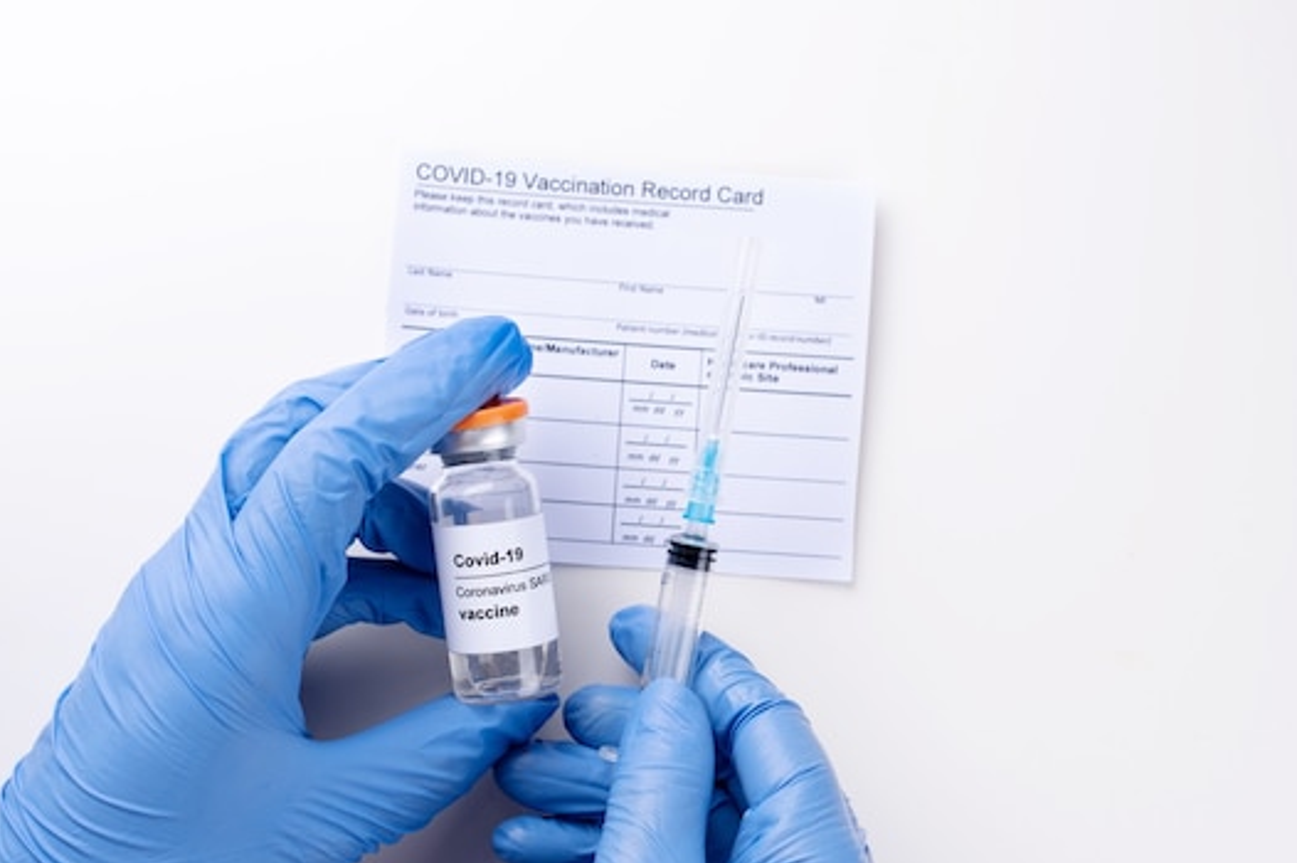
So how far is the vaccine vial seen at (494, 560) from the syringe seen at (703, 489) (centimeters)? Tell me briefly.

Roughly 4.6 cm.

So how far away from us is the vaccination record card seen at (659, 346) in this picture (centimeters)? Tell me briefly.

Estimated at 41.3 cm.

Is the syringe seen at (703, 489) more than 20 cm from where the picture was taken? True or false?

True

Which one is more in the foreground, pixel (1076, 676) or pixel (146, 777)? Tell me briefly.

Pixel (146, 777) is closer.

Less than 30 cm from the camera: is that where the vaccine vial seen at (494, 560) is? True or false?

False

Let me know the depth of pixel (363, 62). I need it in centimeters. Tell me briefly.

Around 41.8 cm.

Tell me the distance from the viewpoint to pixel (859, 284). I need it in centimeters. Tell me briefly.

Close to 41.5 cm.

